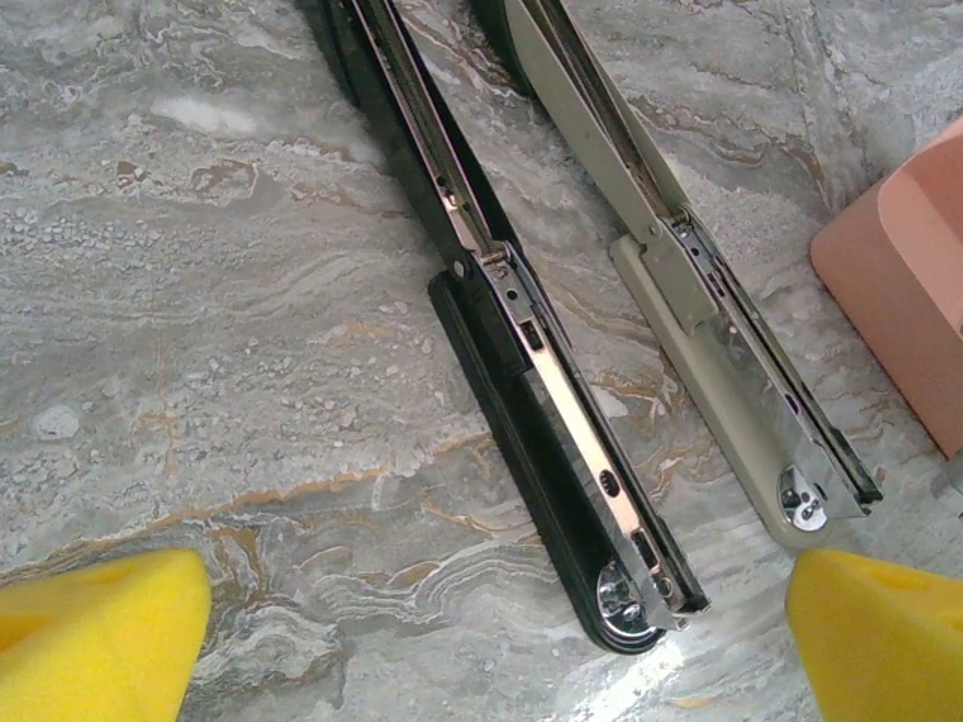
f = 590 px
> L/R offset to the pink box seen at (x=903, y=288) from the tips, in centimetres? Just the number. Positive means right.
18.1
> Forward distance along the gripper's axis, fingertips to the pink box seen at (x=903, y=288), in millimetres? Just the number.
182
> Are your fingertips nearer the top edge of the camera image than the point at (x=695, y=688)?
yes
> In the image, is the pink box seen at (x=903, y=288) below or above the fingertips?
above
